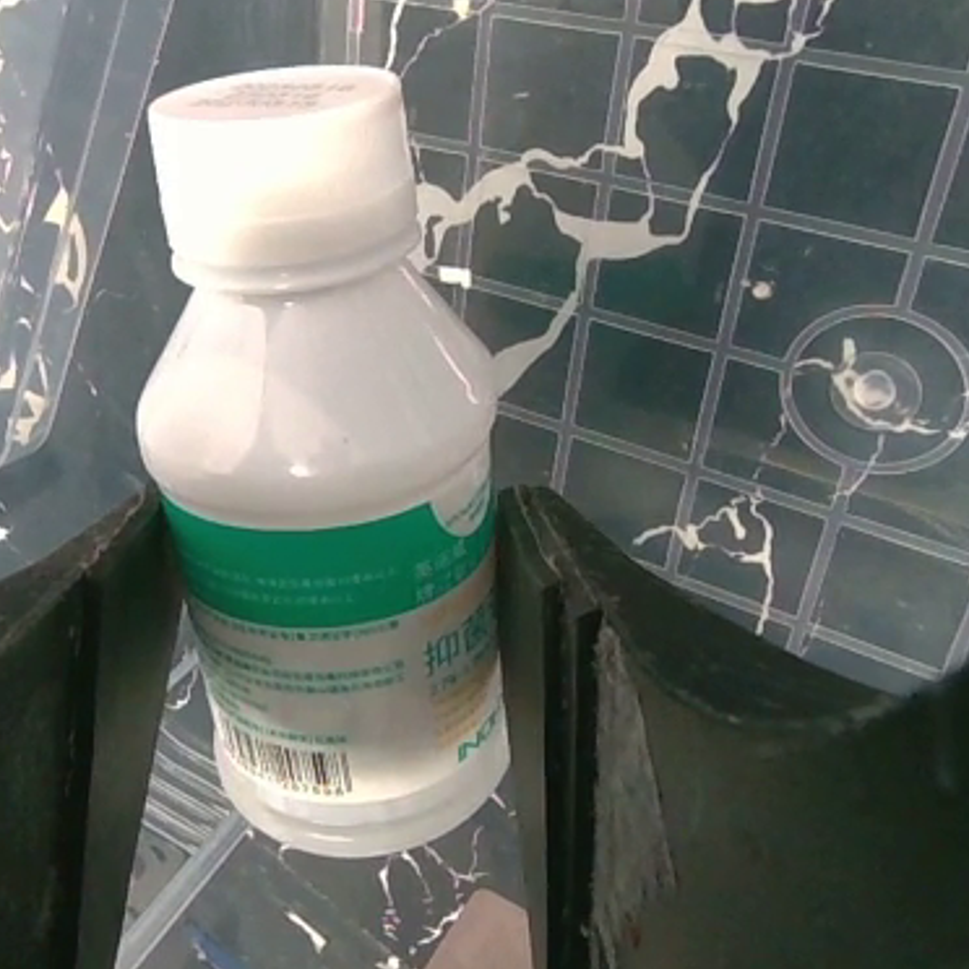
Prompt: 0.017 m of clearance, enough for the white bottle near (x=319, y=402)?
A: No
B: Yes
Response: A: No

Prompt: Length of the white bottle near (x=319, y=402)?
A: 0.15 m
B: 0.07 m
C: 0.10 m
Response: C: 0.10 m

